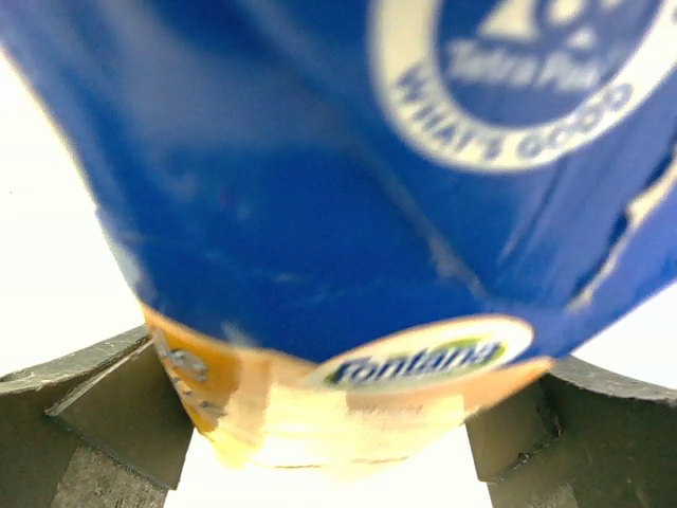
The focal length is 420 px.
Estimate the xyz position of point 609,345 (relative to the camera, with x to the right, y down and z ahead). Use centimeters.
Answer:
(33.0, 11.7, 51.6)

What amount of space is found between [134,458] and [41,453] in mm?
31

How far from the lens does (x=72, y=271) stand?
24.99 inches

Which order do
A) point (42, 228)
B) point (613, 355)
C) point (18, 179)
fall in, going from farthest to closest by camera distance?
point (18, 179) > point (42, 228) > point (613, 355)

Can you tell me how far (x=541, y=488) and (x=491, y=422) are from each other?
0.026 meters

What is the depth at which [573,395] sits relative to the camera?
66 mm

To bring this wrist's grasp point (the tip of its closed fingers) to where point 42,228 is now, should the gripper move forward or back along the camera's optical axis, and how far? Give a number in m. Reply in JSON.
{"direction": "forward", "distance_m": 0.526}

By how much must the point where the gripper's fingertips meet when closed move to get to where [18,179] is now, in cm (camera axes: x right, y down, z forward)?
(-57.6, -14.7, 57.9)

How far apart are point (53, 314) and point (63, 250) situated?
0.116m

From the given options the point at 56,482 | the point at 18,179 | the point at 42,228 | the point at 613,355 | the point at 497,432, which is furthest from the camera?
the point at 18,179

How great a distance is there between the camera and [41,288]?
61.3 cm

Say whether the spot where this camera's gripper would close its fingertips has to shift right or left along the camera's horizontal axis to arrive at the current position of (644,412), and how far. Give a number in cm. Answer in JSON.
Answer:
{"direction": "right", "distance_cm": 4.1}

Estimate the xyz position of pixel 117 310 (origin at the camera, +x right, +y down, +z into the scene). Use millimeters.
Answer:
(-335, 86, 605)

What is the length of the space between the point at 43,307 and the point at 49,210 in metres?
0.193

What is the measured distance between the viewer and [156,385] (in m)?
0.102

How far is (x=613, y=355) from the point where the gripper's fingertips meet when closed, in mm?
517

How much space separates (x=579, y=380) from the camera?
73 mm

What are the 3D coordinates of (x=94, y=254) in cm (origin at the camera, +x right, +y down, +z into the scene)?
(-40.0, 0.4, 65.5)

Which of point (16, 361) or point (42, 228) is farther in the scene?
point (42, 228)

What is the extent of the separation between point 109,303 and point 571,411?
0.670 metres

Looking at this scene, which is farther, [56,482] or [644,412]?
[56,482]

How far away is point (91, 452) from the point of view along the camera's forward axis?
3.06 inches

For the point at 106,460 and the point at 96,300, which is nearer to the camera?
the point at 106,460

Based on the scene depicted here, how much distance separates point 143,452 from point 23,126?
96.6 centimetres

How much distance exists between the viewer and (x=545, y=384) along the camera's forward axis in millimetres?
76

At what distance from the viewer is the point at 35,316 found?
1.925 feet

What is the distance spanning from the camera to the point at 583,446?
62 mm
